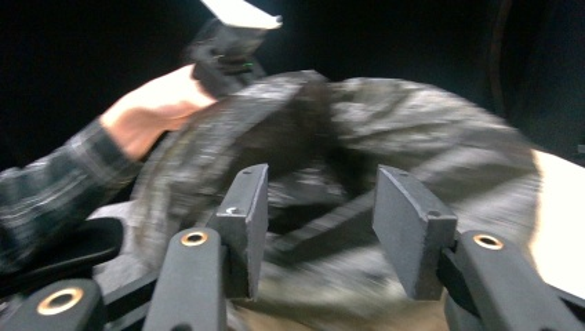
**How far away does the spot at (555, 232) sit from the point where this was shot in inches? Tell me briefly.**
The camera is 13.6 inches from the spot at (555, 232).

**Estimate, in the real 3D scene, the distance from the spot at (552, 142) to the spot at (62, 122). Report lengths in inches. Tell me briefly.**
About 77.7 inches, straight-line.

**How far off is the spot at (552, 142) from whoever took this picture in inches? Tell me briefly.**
Approximately 52.7 inches.

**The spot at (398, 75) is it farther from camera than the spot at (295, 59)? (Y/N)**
Y.

